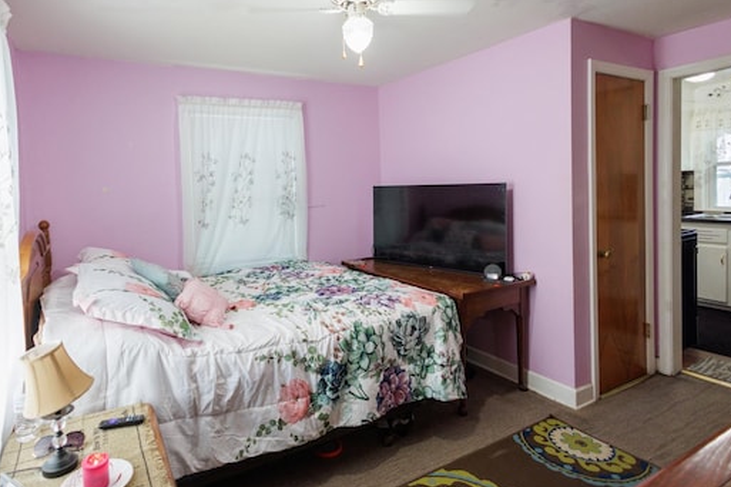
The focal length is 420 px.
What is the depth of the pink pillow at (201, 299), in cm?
213.7
